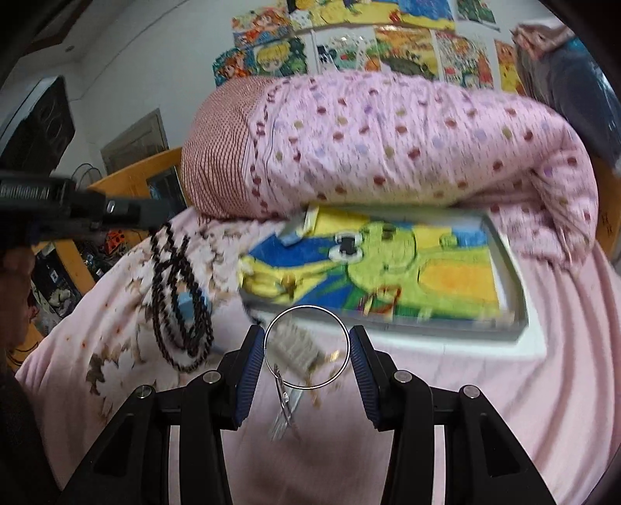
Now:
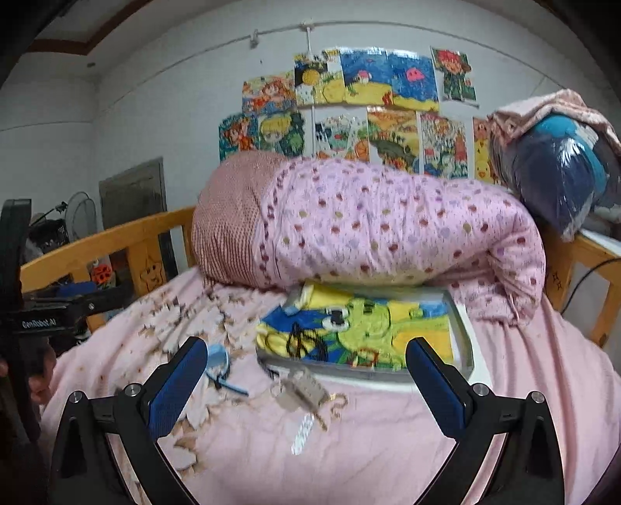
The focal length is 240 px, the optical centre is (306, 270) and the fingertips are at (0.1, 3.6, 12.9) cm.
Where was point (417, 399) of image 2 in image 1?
[452, 362]
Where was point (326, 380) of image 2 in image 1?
[328, 333]
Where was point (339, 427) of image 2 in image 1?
[338, 401]
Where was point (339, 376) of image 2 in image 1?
[345, 327]
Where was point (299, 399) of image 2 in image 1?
[283, 361]
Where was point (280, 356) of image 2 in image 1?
[270, 298]
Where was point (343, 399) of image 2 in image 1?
[346, 361]
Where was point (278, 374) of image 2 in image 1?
[263, 324]
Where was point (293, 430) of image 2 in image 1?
[273, 407]
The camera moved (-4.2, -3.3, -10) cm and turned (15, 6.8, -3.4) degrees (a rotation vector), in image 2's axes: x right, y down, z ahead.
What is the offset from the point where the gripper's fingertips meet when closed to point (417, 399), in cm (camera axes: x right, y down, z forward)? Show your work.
Same point in image 1: (452, 362)
Lens distortion: too large to triangulate
Depth by eye ≈ 27.3 cm
Right of the camera ≈ 15.6 cm
Down from the camera ≈ 18.0 cm
From the fingertips = (right, down, depth) - fingertips = (15.6, 18.0, 27.3) - (0.1, 3.6, 12.9) = (15.5, 14.4, 14.4) cm
Would the fingertips close on that exact spot? no
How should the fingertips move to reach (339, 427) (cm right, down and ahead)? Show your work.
Same point in image 1: (338, 401)
Lens distortion: too large to triangulate
Depth by eye ≈ 25.0 cm
Right of the camera ≈ 4.1 cm
Down from the camera ≈ 19.5 cm
From the fingertips = (right, down, depth) - fingertips = (4.1, 19.5, 25.0) - (0.1, 3.6, 12.9) = (4.0, 15.9, 12.1) cm
Would the fingertips close on that exact spot? no
